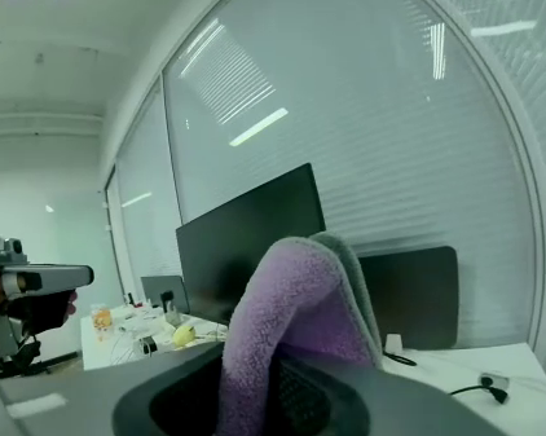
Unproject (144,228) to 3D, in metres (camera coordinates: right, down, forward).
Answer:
(-1.041, 0.059, 1.402)

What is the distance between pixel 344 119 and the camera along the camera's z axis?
518 millimetres

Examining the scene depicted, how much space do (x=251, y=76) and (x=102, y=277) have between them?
330.2 centimetres

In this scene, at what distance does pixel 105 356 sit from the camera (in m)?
0.534

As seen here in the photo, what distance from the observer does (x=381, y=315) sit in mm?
429

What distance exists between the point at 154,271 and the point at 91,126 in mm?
3160

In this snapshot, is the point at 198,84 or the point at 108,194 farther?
the point at 108,194

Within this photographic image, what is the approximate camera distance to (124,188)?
171.1cm

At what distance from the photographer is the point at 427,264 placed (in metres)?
0.371

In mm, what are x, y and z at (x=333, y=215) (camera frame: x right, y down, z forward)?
(172, -9, 560)

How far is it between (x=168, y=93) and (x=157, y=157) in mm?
431

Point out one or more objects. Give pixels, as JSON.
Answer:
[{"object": "cloth", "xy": [285, 324]}]

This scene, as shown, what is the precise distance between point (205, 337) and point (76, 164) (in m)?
3.667

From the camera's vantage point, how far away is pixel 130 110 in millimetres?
1542

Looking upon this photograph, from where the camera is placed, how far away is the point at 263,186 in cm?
46.5

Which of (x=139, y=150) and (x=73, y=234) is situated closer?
(x=139, y=150)

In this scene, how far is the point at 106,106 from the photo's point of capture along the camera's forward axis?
2313 millimetres

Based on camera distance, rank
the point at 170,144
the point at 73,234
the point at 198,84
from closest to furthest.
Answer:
the point at 198,84 → the point at 170,144 → the point at 73,234
